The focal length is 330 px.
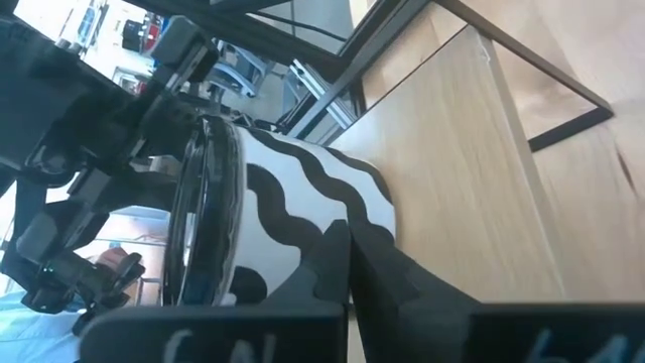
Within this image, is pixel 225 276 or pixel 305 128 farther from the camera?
pixel 305 128

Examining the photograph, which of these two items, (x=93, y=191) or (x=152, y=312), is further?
(x=93, y=191)

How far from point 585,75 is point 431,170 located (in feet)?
0.598

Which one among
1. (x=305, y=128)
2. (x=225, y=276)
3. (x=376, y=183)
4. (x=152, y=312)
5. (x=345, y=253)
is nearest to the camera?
(x=152, y=312)

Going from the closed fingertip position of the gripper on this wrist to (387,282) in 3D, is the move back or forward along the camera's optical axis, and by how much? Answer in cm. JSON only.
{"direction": "back", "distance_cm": 4.5}

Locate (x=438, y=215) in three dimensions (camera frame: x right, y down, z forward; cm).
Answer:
(5.3, 1.5, 14.6)

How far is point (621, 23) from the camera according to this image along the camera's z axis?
227 millimetres

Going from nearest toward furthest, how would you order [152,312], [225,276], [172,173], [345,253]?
[152,312]
[345,253]
[225,276]
[172,173]

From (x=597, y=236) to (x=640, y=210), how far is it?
0.027 metres

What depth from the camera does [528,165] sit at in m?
0.122

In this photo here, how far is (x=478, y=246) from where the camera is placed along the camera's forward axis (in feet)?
0.417

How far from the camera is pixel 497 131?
130mm

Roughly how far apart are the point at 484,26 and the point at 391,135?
2.66 inches

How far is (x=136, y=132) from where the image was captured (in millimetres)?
205

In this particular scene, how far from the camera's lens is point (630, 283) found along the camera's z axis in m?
0.193

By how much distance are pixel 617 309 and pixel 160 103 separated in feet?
0.750

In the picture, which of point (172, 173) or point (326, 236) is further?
point (172, 173)

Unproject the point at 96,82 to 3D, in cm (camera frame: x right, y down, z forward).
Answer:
(-13.6, -6.0, 19.4)

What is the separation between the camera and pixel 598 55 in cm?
23.4

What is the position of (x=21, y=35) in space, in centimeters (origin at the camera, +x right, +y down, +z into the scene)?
(-14.5, -7.0, 15.7)

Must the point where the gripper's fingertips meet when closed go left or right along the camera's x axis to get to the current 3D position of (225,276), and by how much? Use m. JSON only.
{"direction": "left", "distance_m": 0.045}

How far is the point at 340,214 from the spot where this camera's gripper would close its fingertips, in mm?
39

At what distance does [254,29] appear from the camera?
1.357ft

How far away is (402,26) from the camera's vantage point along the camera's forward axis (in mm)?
441

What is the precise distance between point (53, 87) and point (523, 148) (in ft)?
0.780

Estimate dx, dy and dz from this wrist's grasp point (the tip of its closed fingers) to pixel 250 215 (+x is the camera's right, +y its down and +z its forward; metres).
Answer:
(-0.038, -0.005, 0.016)

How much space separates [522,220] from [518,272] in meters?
0.018
